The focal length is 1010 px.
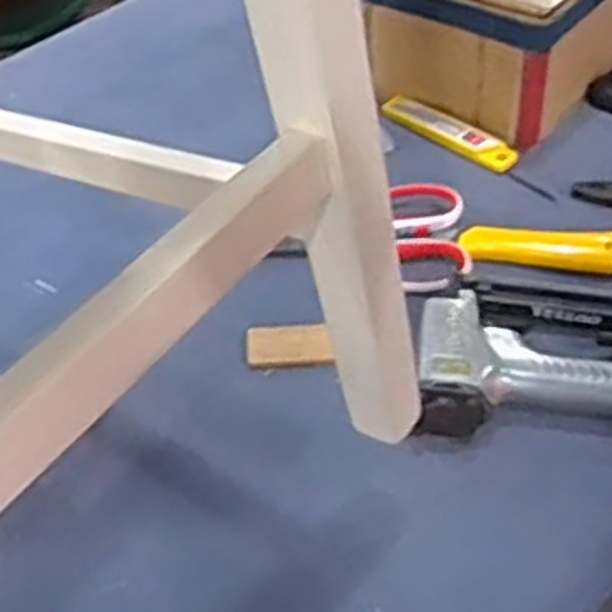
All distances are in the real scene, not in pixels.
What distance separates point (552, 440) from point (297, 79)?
0.327m

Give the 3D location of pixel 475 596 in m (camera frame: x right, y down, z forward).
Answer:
(0.098, 0.167, 0.599)

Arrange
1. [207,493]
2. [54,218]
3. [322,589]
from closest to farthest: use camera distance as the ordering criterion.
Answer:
1. [322,589]
2. [207,493]
3. [54,218]

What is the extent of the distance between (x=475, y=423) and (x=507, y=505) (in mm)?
53

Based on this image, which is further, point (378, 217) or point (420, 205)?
point (420, 205)

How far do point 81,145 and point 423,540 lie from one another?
0.307 m

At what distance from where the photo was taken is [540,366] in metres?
0.662

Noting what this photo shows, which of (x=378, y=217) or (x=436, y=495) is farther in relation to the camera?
(x=436, y=495)

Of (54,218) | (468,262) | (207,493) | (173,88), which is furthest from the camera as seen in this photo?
(173,88)

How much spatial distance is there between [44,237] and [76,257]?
0.045 m

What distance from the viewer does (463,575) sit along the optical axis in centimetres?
60.4

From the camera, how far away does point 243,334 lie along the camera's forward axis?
0.728m

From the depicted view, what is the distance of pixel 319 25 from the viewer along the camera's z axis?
41.4 centimetres

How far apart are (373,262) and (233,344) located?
0.803 ft

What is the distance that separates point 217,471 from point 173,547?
0.199 ft

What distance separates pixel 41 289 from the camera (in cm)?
77.3

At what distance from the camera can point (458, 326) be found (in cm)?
67.4

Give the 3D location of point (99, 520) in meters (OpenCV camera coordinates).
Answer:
(-0.125, 0.129, 0.619)

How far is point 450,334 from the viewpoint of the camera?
667 mm

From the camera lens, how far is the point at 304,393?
67.9 cm

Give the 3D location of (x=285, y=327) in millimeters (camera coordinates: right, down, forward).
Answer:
(-14, 15, 726)

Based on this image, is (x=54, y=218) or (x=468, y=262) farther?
(x=54, y=218)

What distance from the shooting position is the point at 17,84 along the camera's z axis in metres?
1.008
